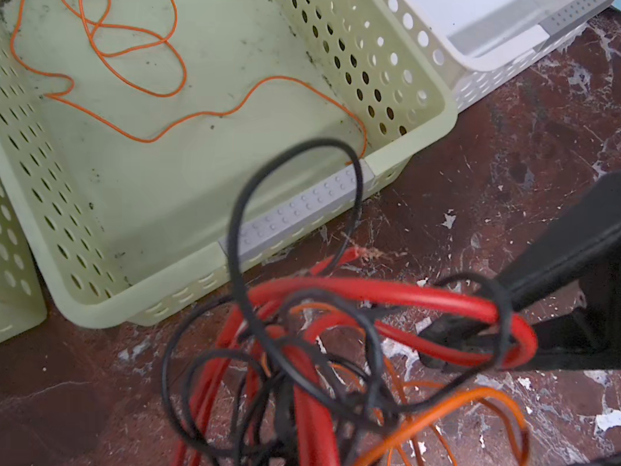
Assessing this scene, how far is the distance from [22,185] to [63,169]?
79 mm

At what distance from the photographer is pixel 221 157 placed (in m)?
0.28

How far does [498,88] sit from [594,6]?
0.279 feet

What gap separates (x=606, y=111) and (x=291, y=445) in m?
0.38

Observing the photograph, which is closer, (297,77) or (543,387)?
(543,387)

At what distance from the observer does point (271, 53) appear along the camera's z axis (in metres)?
0.31

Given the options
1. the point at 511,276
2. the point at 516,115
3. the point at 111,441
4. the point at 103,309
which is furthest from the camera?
the point at 516,115

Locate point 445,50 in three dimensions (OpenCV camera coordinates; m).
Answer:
(0.078, -0.097, 0.222)

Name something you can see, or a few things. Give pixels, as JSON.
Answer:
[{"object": "red cable", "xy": [372, 291]}, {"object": "cables", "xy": [299, 374]}, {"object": "black cable", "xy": [234, 229]}, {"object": "orange cable", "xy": [164, 88]}]

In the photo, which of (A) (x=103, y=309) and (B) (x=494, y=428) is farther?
(B) (x=494, y=428)

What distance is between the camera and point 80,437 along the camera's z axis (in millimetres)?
217

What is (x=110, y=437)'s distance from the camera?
0.22 meters

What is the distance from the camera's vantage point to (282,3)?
1.037 ft

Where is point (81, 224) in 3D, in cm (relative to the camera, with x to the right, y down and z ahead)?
(-12.7, -0.4, 22.3)

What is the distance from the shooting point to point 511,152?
11.96 inches

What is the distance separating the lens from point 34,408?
0.22 metres

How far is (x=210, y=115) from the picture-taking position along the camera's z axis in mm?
285

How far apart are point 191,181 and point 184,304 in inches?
3.13
